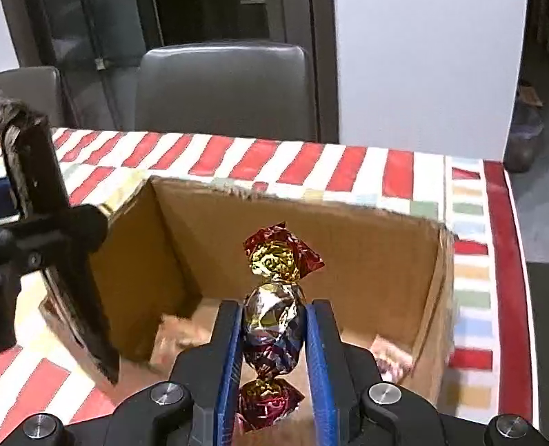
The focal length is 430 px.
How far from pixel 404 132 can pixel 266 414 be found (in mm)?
1401

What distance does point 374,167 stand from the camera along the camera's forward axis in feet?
1.89

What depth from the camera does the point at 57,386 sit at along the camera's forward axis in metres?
0.35

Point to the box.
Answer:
(434, 310)

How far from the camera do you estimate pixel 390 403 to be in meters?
0.07

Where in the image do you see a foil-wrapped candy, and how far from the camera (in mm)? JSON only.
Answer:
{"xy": [275, 310], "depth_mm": 117}

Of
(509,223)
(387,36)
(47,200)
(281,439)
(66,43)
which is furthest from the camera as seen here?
(66,43)

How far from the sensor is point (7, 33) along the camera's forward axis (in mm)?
1637

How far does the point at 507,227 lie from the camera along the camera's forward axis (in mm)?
454

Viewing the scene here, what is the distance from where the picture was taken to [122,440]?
6.4cm

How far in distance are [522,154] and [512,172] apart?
11.0 cm

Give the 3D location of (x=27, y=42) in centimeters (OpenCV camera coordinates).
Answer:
(-123.4, -88.0, 171.6)

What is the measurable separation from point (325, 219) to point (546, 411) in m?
0.51

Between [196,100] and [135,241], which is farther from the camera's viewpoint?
[196,100]

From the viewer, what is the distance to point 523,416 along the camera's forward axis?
0.28 m

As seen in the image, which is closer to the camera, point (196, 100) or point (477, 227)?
point (477, 227)

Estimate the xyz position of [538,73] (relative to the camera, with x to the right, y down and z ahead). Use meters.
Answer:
(1.973, -1.083, 2.578)

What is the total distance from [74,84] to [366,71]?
4.729ft

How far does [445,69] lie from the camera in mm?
1196
